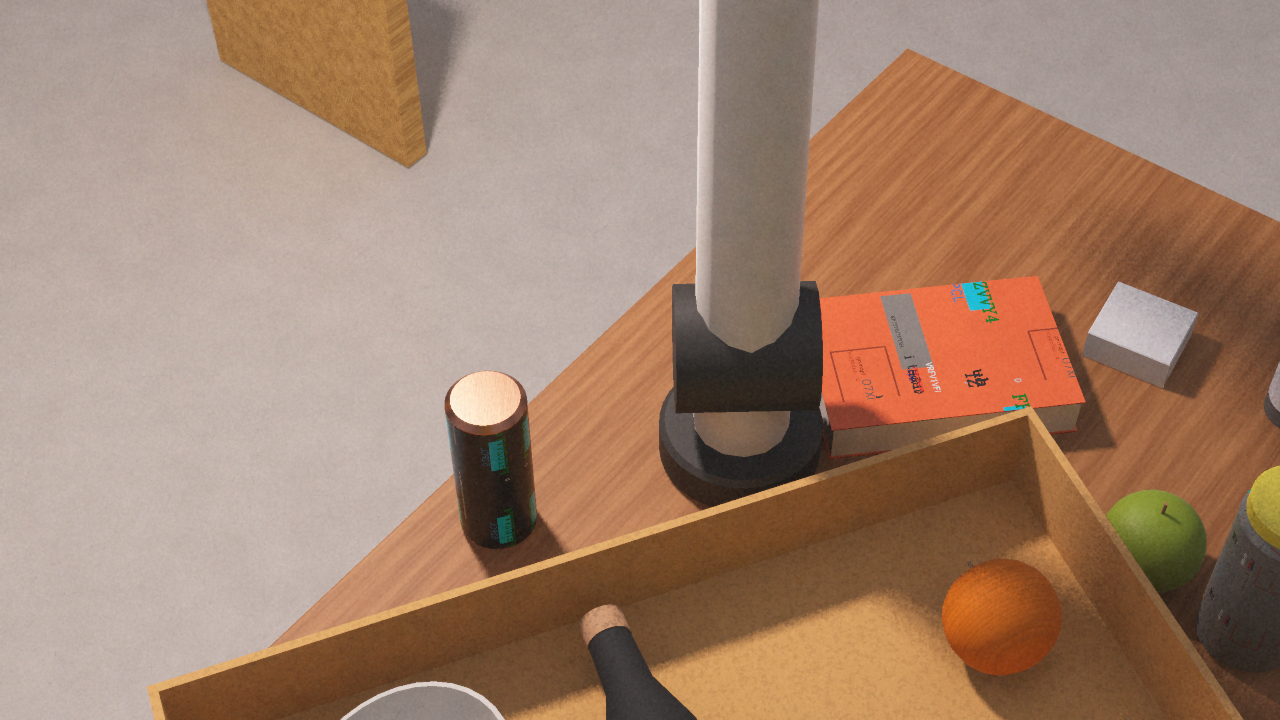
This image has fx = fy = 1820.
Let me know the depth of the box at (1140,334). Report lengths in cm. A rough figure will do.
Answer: about 133 centimetres
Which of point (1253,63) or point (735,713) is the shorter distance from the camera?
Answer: point (735,713)
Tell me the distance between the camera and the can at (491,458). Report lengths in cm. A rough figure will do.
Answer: about 117 centimetres
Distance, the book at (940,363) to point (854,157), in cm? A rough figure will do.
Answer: about 26 centimetres
